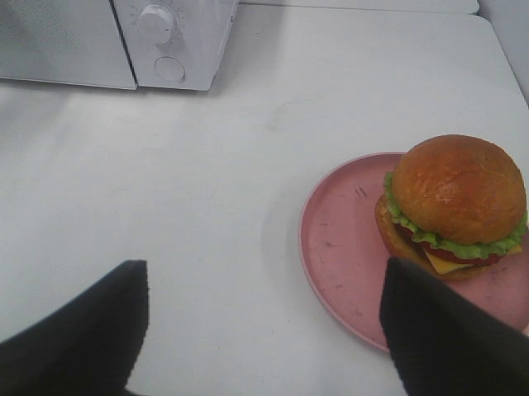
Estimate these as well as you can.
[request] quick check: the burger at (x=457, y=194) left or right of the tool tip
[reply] Right.
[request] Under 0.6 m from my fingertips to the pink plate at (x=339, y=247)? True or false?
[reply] True.
